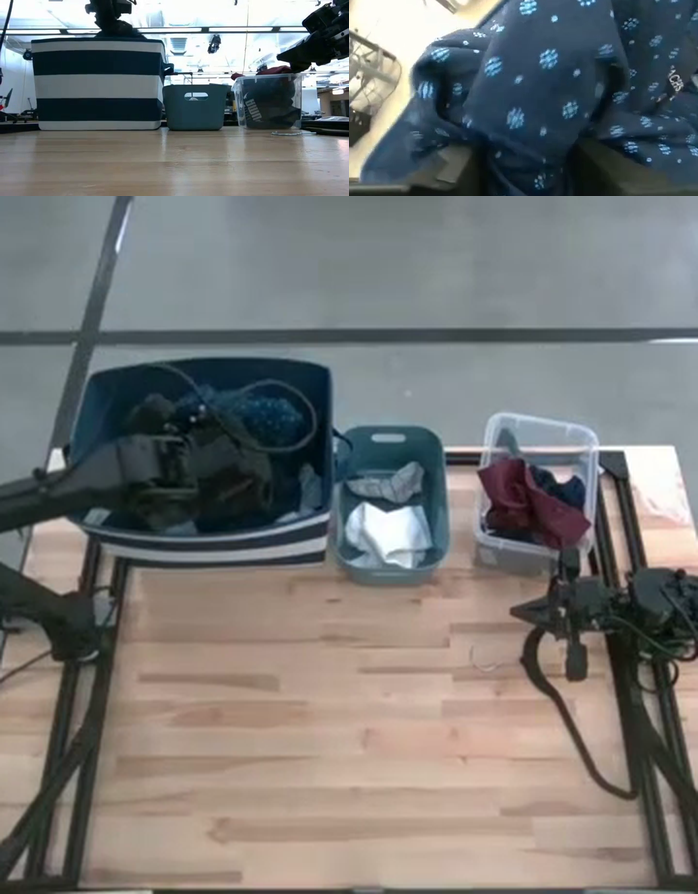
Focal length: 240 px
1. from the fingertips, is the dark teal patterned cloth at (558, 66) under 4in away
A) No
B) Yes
B) Yes
